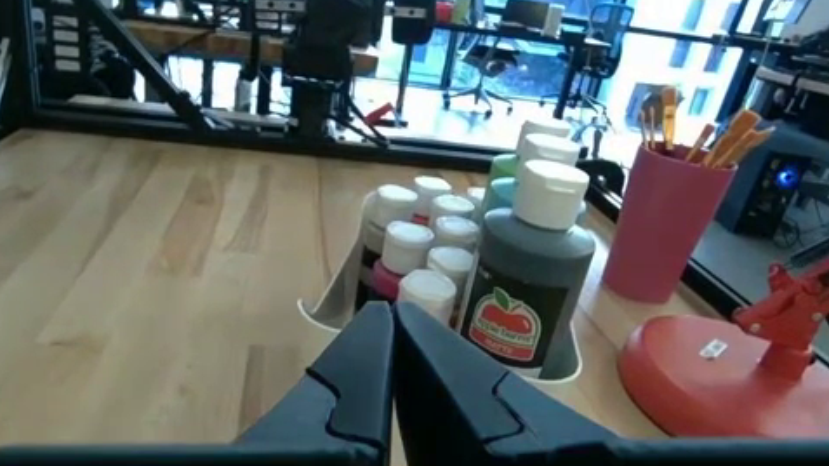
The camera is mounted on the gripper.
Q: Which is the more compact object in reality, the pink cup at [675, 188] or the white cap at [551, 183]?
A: the white cap
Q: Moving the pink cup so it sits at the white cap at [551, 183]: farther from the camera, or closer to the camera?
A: closer
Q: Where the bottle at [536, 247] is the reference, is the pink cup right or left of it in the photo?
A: right
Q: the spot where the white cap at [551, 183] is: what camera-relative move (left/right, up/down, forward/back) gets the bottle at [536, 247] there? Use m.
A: right by 0.005m / up by 0.026m / back by 0.005m
